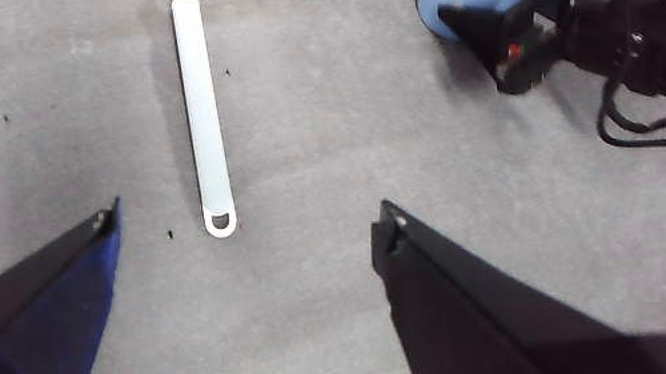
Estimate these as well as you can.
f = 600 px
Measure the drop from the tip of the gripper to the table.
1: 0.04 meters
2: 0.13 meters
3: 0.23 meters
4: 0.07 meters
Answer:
3
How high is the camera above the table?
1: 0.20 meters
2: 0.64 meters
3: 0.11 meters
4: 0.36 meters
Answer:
4
